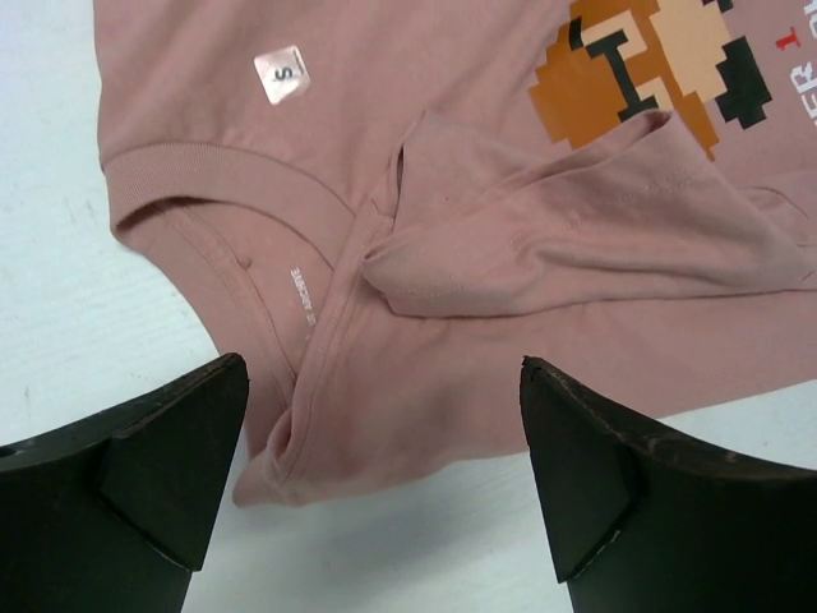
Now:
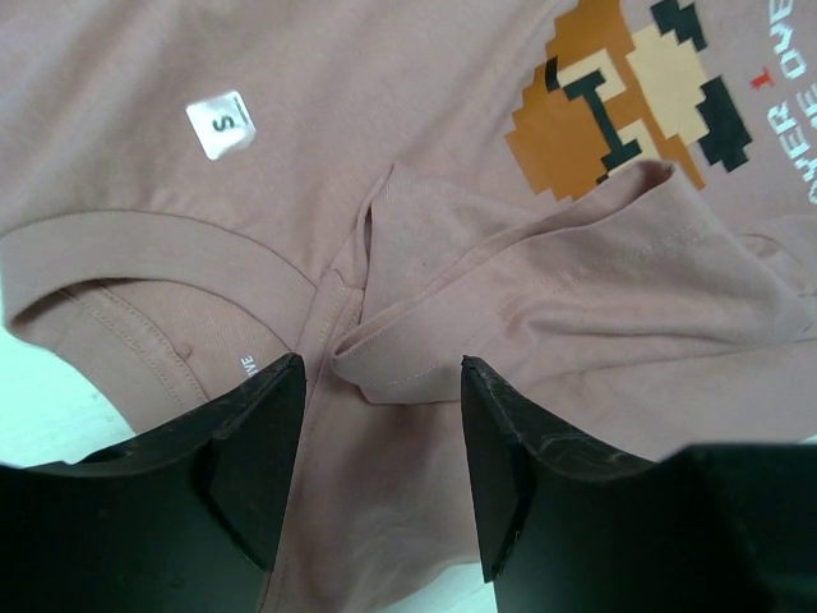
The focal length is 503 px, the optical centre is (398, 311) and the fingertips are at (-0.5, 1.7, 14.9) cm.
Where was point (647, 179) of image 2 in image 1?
[650, 127]
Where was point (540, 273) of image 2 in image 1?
[551, 212]
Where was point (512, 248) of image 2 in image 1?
[527, 189]
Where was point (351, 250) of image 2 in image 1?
[386, 184]
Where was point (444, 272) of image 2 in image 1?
[465, 206]
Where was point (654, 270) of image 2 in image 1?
[652, 210]
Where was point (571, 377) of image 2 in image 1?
[575, 306]
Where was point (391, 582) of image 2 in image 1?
[403, 462]
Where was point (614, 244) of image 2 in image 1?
[614, 184]
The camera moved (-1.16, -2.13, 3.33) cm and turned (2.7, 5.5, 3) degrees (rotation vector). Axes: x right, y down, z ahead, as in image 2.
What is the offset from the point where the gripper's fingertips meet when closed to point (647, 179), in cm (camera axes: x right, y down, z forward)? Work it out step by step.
Match in image 1: (650, 127)
Lens distortion: small
Without the rotation = (650, 127) rotated by (-2.7, -5.5, -3) degrees = (580, 149)
Disparity in x = 580 − 647 = -67 px
Pixels from centre = 580 − 398 = 182 px
Depth = (focal length × move right − pixels from centre × move ahead) ÷ disparity = (503 × (-1.16) − 182 × 3.33) ÷ (-67) = (-583.48 − 606.06) ÷ (-67) = -1189.54 ÷ (-67) = 17.8 cm
Right of the camera = (x − centre x) × depth ÷ focal length = (647 − 398) × 17.8 ÷ 503 = 8.8 cm
Down from the camera = (y − centre y) × depth ÷ focal length = (179 − 311) × 17.8 ÷ 503 = -4.7 cm
From the fingertips = (right, down, depth) − fingertips = (8.8, -4.7, 17.8) − (-0.5, 1.7, 14.9) = (9.3, -6.4, 2.9) cm
Between the fingers? no
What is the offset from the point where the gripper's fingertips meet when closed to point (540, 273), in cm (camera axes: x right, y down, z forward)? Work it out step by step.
Match in image 1: (551, 212)
Lens distortion: small
Without the rotation = (551, 212) rotated by (-2.7, -5.5, -3) degrees = (494, 232)
Disparity in x = 494 − 540 = -46 px
Pixels from centre = 494 − 398 = 96 px
Depth = (focal length × move right − pixels from centre × move ahead) ÷ disparity = (503 × (-1.16) − 96 × 3.33) ÷ (-46) = (-583.48 − 319.68) ÷ (-46) = -903.16 ÷ (-46) = 19.6 cm
Right of the camera = (x − centre x) × depth ÷ focal length = (540 − 398) × 19.6 ÷ 503 = 5.5 cm
Down from the camera = (y − centre y) × depth ÷ focal length = (273 − 311) × 19.6 ÷ 503 = -1.5 cm
From the fingertips = (right, down, depth) − fingertips = (5.5, -1.5, 19.6) − (-0.5, 1.7, 14.9) = (6.0, -3.2, 4.7) cm
Between the fingers? no
